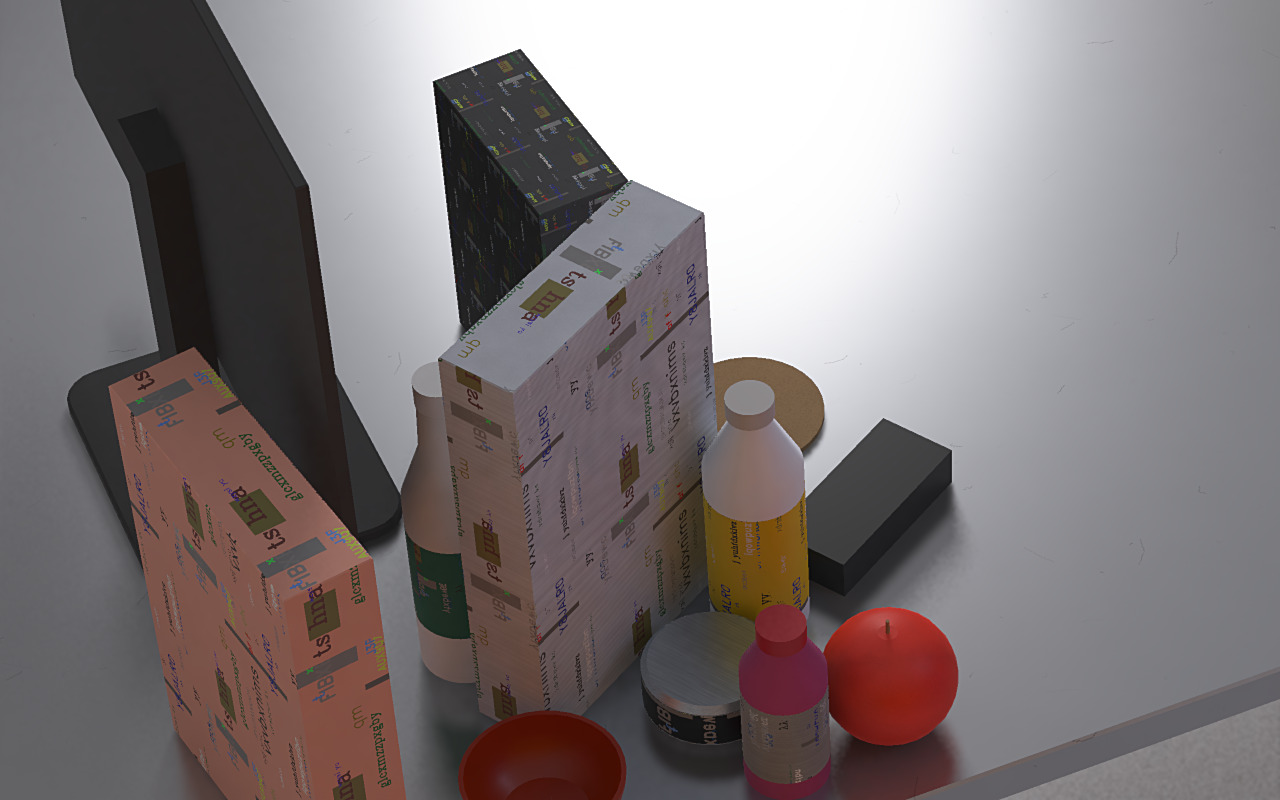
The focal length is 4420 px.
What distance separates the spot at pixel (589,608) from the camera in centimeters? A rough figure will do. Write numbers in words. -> two hundred sixty-five centimetres
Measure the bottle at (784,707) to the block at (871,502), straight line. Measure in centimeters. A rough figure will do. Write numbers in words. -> twenty-three centimetres
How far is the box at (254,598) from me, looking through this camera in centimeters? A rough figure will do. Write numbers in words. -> two hundred forty-two centimetres
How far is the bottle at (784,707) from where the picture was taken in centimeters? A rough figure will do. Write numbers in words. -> two hundred fifty-eight centimetres
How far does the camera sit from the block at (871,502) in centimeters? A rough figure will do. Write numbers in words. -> two hundred seventy-seven centimetres
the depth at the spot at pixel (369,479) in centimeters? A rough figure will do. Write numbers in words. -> two hundred eighty-three centimetres
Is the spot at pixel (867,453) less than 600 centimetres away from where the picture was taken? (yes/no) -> yes
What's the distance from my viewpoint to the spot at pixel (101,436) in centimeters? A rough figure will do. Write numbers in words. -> two hundred eighty-eight centimetres
